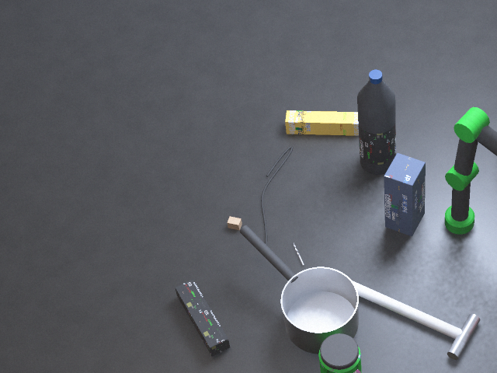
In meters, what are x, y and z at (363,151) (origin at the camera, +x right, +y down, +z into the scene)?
(0.276, -0.083, 3.062)

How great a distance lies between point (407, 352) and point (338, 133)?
2.104 feet

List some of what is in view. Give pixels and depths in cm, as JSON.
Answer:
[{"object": "hammer", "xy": [425, 319], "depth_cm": 281.7}, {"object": "box", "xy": [202, 318], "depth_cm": 285.9}]

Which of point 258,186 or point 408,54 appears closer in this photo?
point 258,186

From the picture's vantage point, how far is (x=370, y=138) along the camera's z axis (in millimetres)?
3003

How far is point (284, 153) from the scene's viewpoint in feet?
10.400

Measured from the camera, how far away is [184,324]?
2.899 metres

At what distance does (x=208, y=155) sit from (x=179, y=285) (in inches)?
16.27

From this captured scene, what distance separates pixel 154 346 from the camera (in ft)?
9.422

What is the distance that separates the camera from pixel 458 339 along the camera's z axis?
277.7cm

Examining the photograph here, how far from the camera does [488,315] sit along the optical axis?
2.835 meters

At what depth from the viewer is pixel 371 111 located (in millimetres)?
2924

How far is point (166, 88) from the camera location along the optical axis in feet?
10.987

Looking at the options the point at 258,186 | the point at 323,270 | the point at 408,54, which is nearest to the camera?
the point at 323,270

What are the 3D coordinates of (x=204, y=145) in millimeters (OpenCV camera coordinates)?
(-110, -102, 3216)

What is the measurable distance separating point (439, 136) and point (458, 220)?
29.0cm

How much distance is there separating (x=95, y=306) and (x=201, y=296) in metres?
0.254

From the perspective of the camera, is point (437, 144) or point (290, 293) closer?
point (290, 293)
